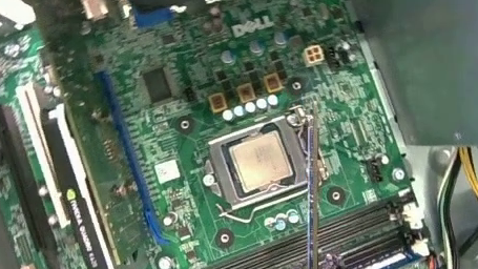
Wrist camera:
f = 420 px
In this image, is the CPU socket seen at (257, 161) narrower than 2 cm? Answer yes or no.
Answer:
No.
Give me the range from the camera to the CPU socket seen at (257, 161).
Answer:
25.9 cm.
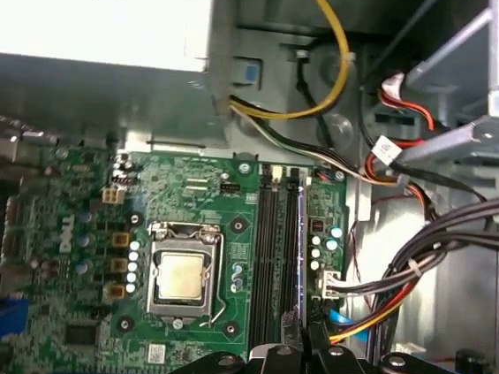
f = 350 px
In this image, is the processor socket seen at (187, 251) narrower than 7 cm? Answer yes or no.
Answer:
Yes.
Give me the range from the camera to the processor socket seen at (187, 251).
Answer:
25.1 cm.
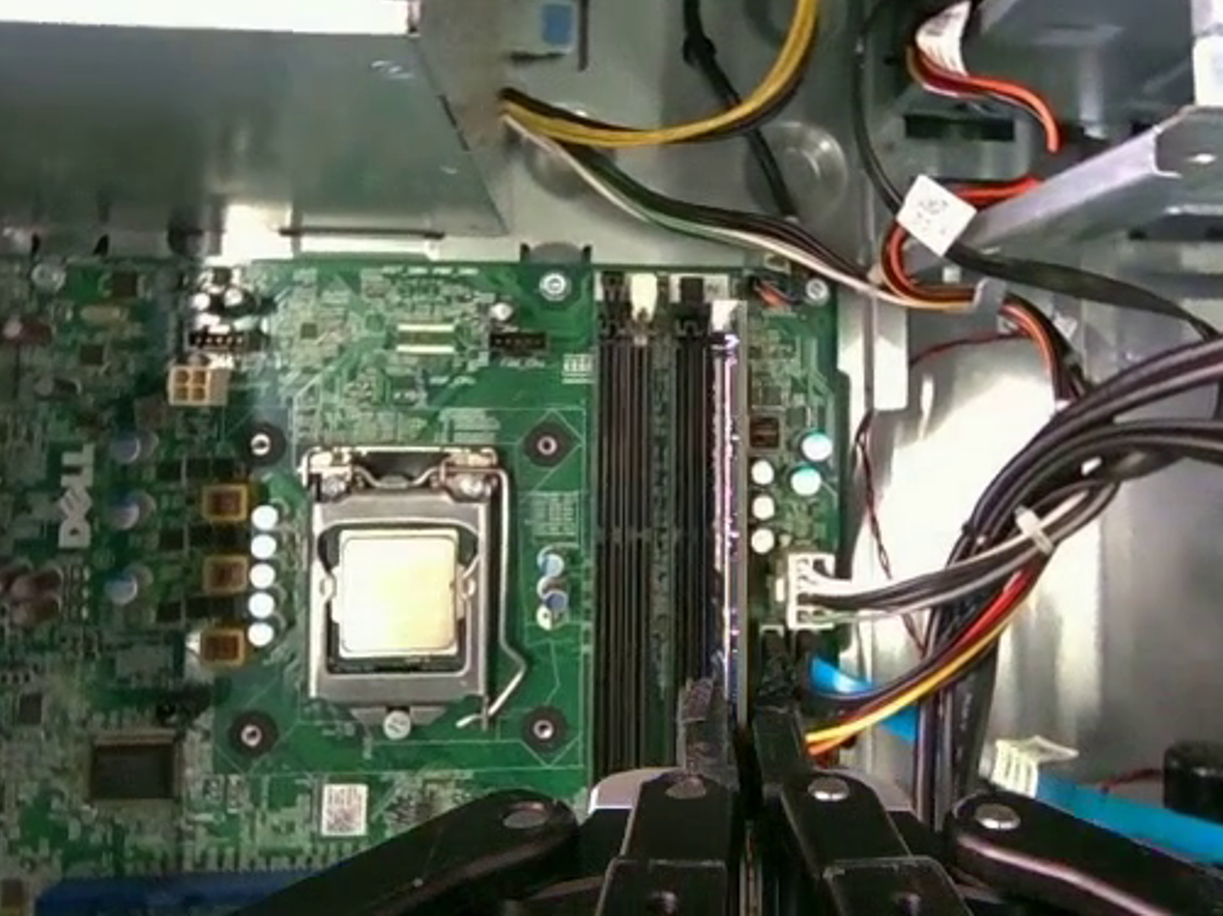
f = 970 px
Give me the range from the camera to the CPU socket seen at (408, 523).
Answer:
25.3 cm.
